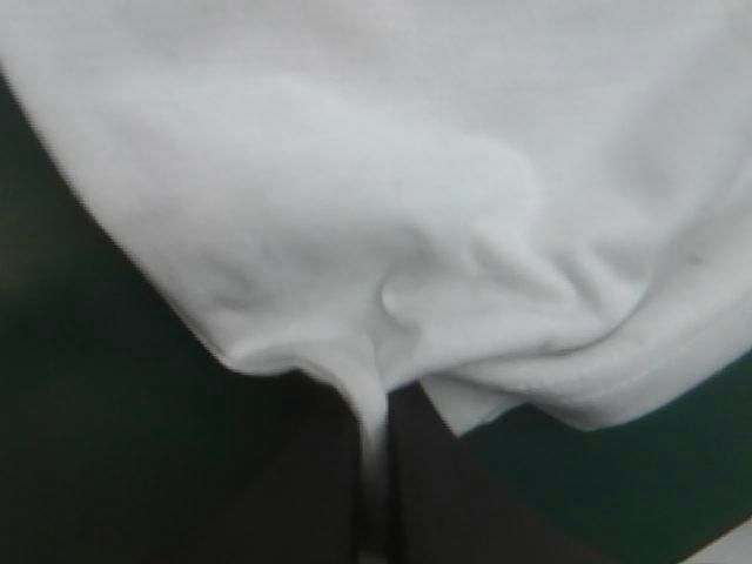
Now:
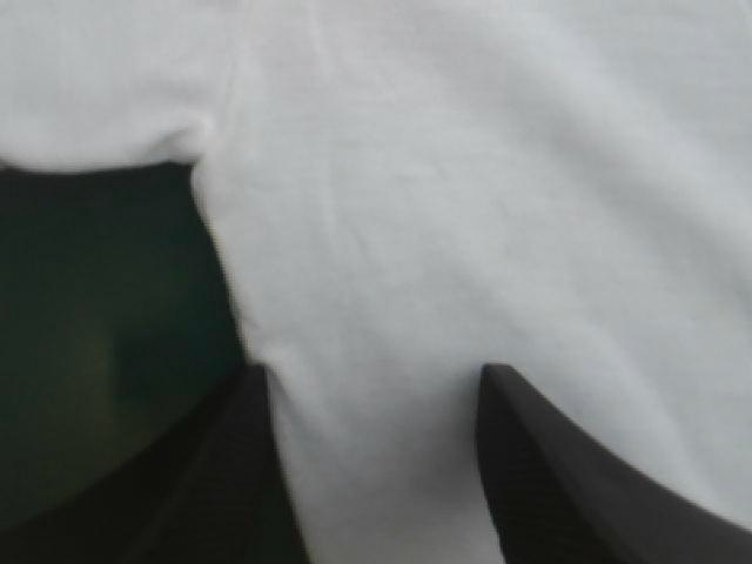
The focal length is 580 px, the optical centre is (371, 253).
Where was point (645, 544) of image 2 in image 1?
on the gripper
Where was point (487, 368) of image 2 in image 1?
on the gripper
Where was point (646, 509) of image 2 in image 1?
on the gripper
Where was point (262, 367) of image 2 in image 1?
on the gripper
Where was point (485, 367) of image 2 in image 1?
on the gripper
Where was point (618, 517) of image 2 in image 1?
on the gripper
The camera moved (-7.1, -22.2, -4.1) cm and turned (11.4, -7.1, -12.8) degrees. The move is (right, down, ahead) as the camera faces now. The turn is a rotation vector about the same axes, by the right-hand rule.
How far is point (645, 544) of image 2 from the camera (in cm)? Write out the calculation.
Same point in image 1: it moves with the camera, so can't triangulate
Estimated depth ≈ 6.1 cm
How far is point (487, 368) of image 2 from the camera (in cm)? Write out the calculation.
Same point in image 1: it moves with the camera, so can't triangulate
Estimated depth ≈ 11.4 cm
